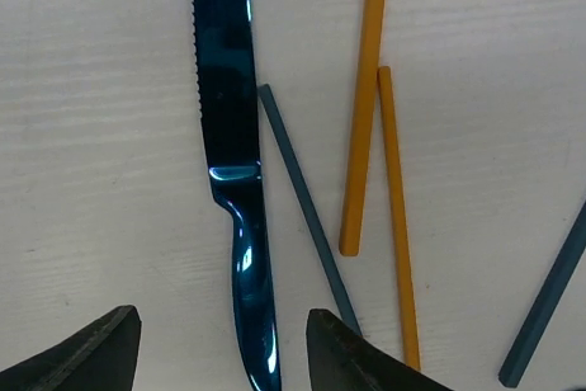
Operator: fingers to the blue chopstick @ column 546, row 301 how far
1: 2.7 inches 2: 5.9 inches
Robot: 2
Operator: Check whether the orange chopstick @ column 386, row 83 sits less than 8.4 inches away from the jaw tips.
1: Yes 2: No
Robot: 1
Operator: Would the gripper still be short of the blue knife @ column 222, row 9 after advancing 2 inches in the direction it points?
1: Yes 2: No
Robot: 1
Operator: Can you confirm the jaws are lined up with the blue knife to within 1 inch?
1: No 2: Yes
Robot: 1
